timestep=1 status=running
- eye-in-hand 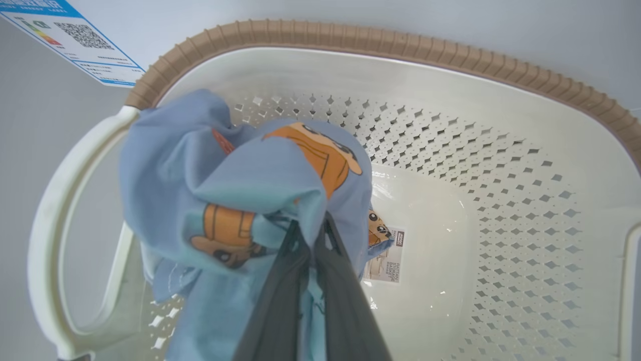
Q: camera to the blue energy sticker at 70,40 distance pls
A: 144 mm.
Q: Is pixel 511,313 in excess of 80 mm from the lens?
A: Yes.
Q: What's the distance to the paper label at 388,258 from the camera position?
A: 241 mm.
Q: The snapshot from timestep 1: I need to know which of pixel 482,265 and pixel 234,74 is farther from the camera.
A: Pixel 482,265.
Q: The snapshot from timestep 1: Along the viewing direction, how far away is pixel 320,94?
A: 159 mm.
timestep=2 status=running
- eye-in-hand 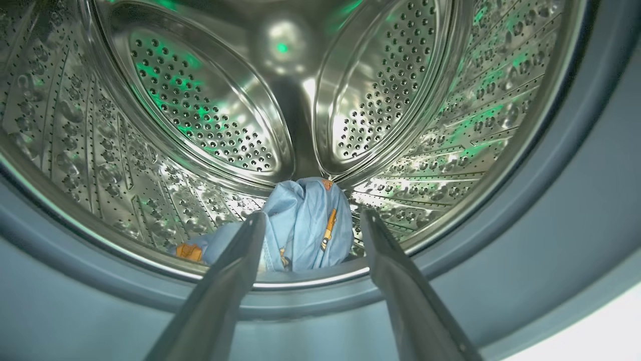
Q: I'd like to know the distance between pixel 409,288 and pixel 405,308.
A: 5 mm.
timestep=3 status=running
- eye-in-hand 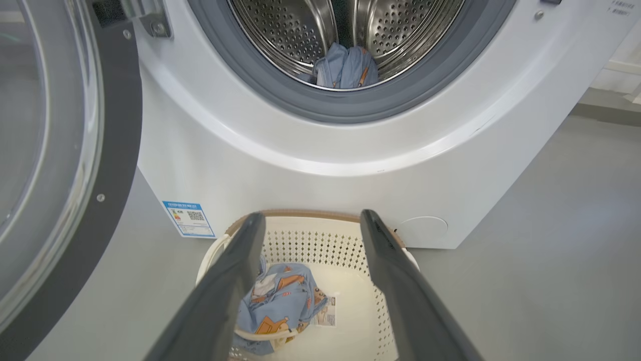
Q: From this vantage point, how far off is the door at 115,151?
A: 219 mm.
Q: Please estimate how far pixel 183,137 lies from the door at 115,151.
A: 104 mm.
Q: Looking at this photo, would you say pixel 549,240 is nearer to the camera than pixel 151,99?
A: No.
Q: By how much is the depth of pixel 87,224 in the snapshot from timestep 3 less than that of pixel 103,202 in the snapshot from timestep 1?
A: 40 mm.
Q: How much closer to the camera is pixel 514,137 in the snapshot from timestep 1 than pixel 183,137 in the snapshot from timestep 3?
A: 158 mm.
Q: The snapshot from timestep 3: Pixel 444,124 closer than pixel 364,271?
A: Yes.
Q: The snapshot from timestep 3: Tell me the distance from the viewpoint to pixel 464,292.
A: 465 mm.
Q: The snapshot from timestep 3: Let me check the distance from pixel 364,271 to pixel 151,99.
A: 436 mm.
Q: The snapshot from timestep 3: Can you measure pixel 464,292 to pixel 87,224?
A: 570 mm.
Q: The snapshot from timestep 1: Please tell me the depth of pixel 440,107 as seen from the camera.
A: 157 mm.
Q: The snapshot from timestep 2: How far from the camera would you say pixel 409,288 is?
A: 68 mm.
